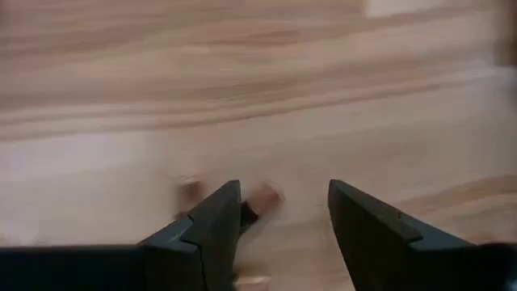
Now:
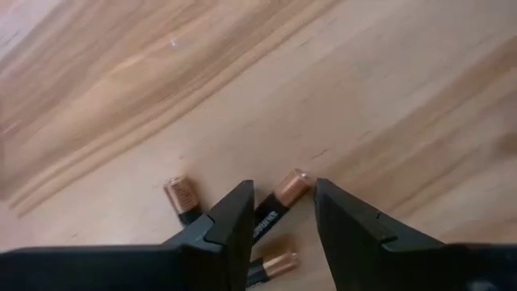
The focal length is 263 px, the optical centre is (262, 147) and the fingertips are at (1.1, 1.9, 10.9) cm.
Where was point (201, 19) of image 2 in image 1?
[287, 48]
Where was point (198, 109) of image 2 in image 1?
[233, 123]
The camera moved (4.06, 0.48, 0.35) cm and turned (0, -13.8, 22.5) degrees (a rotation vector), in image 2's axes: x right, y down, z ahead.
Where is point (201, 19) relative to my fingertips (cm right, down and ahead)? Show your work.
In image 1: (287, 48)
Lens distortion: small
With the camera's turn undone = (287, 48) rotated by (0, 13.8, -22.5) degrees = (310, 30)
Parallax in x = 310 - 201 = 109 px
Pixels from centre = 310 - 262 = 48 px
Depth = (focal length * move right - pixels from centre * move ahead) / parallax = (263 * 4.06 - 48 * 0.35) / 109 = (1067.78 - 16.8) / 109 = 1050.98 / 109 = 9.6 cm
Right of the camera = (x - centre x) * depth / focal length = (201 - 262) * 9.6 / 263 = -2.2 cm
Down from the camera = (y - centre y) * depth / focal length = (19 - 147) * 9.6 / 263 = -4.7 cm
Offset = (right, down, depth) - fingertips = (-2.2, -4.7, 9.6) - (1.1, 1.9, 10.9) = (-3.3, -6.6, -1.3) cm
Would closing now pinch that exact spot? no
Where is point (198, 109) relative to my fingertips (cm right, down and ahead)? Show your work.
In image 1: (233, 123)
Lens distortion: small
With the camera's turn undone = (233, 123) rotated by (0, 13.8, -22.5) degrees = (288, 124)
Parallax in x = 288 - 198 = 90 px
Pixels from centre = 288 - 262 = 26 px
Depth = (focal length * move right - pixels from centre * move ahead) / parallax = (263 * 4.06 - 26 * 0.35) / 90 = (1067.78 - 9.1) / 90 = 1058.68 / 90 = 11.8 cm
Right of the camera = (x - centre x) * depth / focal length = (198 - 262) * 11.8 / 263 = -2.9 cm
Down from the camera = (y - centre y) * depth / focal length = (109 - 147) * 11.8 / 263 = -1.7 cm
Offset = (right, down, depth) - fingertips = (-2.9, -1.7, 11.8) - (1.1, 1.9, 10.9) = (-4.0, -3.6, 0.9) cm
Would closing now pinch that exact spot? no
